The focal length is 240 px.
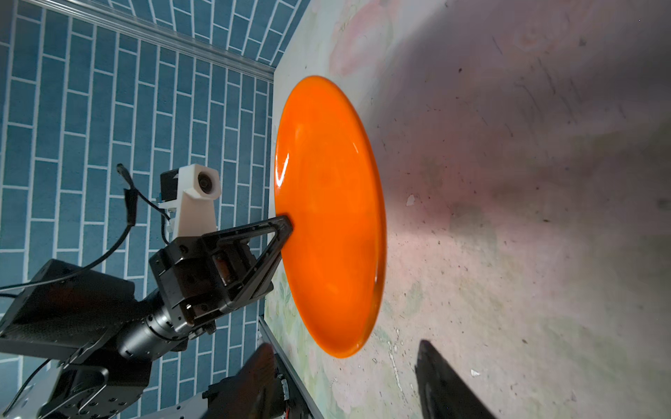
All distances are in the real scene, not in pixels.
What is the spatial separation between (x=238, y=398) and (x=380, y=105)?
0.906 ft

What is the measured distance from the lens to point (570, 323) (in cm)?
12.8

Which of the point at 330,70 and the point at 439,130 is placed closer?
the point at 439,130

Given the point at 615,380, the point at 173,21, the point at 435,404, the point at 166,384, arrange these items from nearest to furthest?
the point at 435,404 → the point at 615,380 → the point at 173,21 → the point at 166,384

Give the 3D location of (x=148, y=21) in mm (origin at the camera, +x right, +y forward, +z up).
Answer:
(-480, 590, 465)

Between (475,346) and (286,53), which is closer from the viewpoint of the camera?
(475,346)

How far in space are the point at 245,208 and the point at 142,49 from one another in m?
0.453

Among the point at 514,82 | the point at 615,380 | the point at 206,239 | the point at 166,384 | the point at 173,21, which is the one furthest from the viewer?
the point at 166,384

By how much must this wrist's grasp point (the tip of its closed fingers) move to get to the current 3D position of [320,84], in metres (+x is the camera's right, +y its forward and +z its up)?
(-0.010, 0.033, 0.119)

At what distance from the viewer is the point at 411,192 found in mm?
229

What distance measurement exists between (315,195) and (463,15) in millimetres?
181

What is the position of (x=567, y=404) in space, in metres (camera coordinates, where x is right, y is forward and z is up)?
(0.123, 0.128, -0.094)

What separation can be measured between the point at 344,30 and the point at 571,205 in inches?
14.37

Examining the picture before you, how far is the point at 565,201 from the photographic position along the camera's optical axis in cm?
13.2

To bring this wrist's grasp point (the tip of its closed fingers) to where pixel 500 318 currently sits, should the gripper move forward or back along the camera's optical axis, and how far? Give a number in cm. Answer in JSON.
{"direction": "forward", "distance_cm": 6.4}

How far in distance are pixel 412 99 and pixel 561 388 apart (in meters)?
0.228

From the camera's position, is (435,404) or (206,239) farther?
(206,239)

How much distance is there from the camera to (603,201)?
12.0 cm

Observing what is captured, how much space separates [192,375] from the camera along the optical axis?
66.1 centimetres

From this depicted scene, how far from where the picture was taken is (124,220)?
588 mm

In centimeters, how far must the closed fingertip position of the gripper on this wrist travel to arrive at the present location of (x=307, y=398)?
39.7

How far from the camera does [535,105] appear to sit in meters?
0.146

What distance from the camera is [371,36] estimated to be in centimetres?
29.2

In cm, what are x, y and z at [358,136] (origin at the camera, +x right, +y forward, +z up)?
(0.8, 10.5, 3.5)

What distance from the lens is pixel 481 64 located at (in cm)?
17.6

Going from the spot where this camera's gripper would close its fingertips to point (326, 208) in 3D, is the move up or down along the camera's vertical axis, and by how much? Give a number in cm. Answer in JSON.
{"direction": "up", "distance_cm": 5.7}
